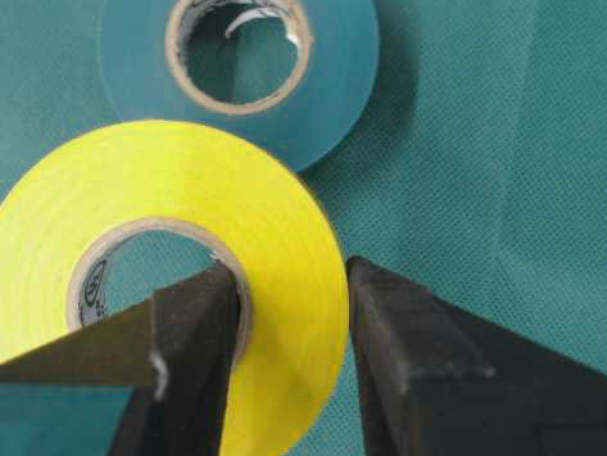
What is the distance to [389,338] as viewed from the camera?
0.104 metres

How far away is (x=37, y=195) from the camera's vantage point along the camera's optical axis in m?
0.140

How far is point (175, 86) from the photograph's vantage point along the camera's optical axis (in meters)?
0.216

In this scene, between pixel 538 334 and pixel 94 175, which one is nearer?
pixel 94 175

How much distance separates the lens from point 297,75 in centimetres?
21.4

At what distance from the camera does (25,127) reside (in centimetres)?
23.1

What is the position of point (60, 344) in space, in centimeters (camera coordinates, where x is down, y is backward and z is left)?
(1.4, -10.2, 3.0)

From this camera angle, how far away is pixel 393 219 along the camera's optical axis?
23.1 centimetres

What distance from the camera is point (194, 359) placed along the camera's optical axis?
4.36 inches

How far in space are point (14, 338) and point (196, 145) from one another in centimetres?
4.5

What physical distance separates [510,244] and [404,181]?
0.034m

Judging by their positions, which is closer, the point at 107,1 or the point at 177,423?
the point at 177,423

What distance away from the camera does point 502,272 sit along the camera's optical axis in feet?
0.756

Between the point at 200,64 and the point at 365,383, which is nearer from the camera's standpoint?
the point at 365,383

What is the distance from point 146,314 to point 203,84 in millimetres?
126

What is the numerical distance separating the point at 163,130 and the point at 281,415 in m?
0.053

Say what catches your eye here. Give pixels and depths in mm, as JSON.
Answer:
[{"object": "yellow tape", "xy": [143, 190], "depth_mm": 140}]

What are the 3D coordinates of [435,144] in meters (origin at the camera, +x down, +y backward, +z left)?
(-0.023, -0.232, -0.037)
